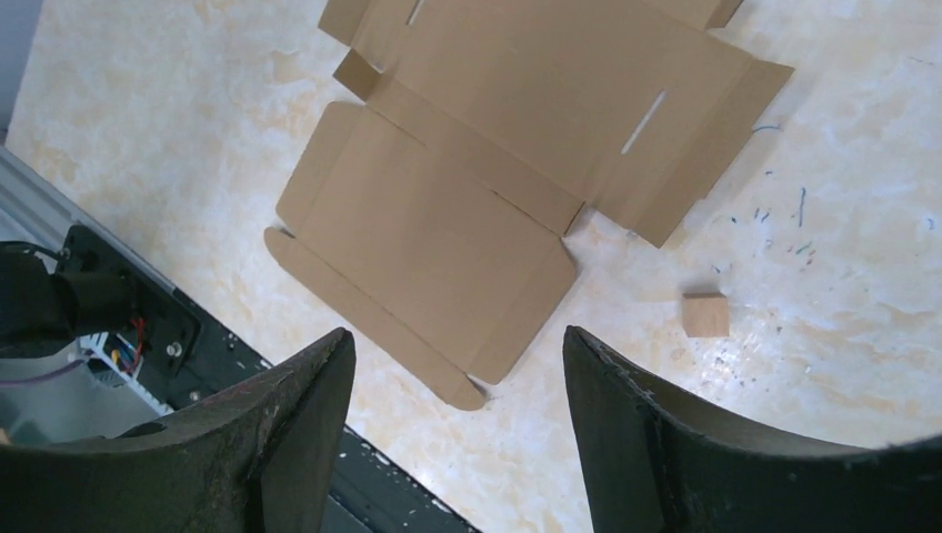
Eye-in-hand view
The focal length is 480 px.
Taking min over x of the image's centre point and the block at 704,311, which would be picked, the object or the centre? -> The centre
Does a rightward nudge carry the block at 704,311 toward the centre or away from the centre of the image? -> Away from the centre
